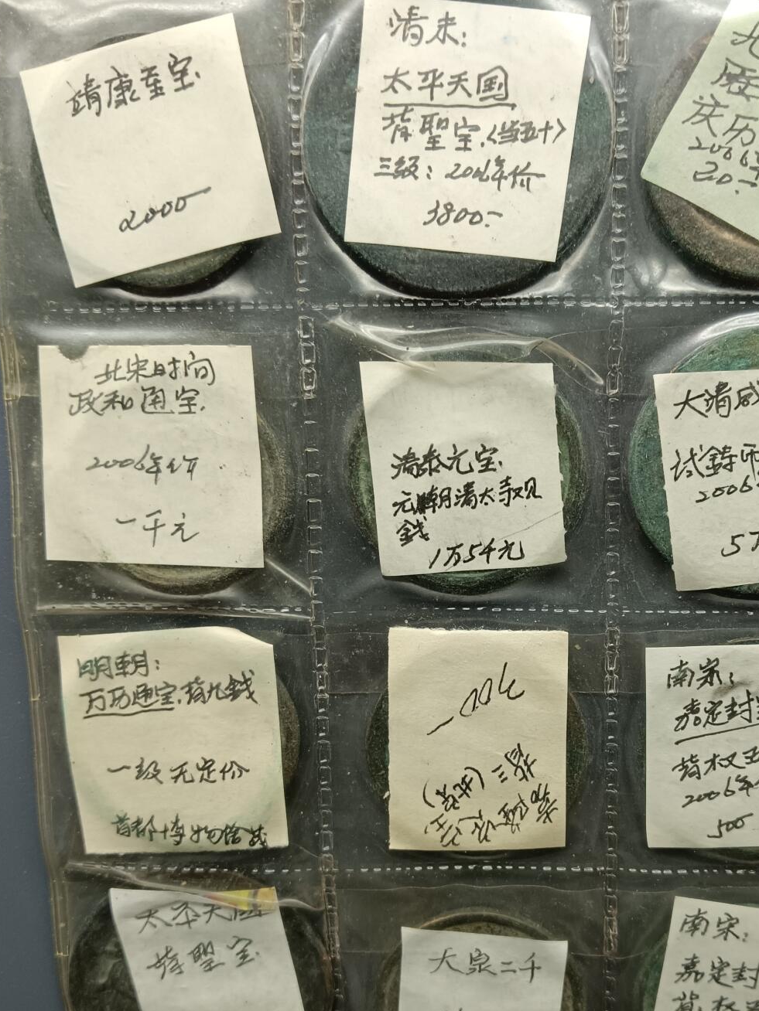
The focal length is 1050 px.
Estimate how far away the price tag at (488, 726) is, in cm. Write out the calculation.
Endpoints: (477, 630), (477, 852)
Actual size: about 3.3 cm
Apparent size = 852 - 630 = 222 px
Depth = focal length * actual size / apparent size = 1050 * 3.3 / 222 = 15.6 cm
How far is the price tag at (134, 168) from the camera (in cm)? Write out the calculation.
Endpoints: (122, 41), (179, 261)
Actual size: about 3.2 cm
Apparent size = sqrt((179 - 122)^2 + (261 - 41)^2) = 227 px
Depth = focal length * actual size / apparent size = 1050 * 3.2 / 227 = 14.8 cm
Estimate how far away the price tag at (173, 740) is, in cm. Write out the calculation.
Endpoints: (65, 738), (280, 738)
Actual size: about 3.1 cm
Apparent size = 280 - 65 = 215 px
Depth = focal length * actual size / apparent size = 1050 * 3.1 / 215 = 15.1 cm
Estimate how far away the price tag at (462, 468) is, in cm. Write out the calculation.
Endpoints: (462, 361), (462, 572)
Actual size: about 2.9 cm
Apparent size = 572 - 361 = 211 px
Depth = focal length * actual size / apparent size = 1050 * 2.9 / 211 = 14.4 cm
